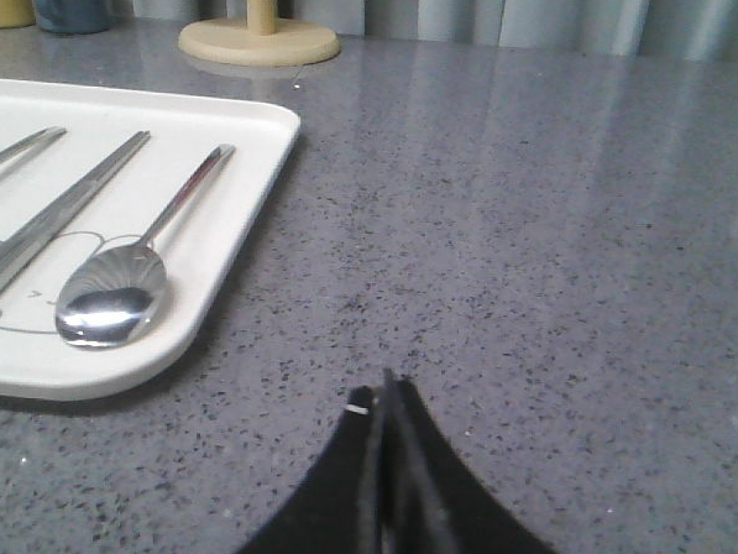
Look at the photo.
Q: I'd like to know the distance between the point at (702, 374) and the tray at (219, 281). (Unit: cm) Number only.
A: 18.1
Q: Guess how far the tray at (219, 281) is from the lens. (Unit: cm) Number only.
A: 23.5
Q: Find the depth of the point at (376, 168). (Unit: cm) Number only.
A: 35.8
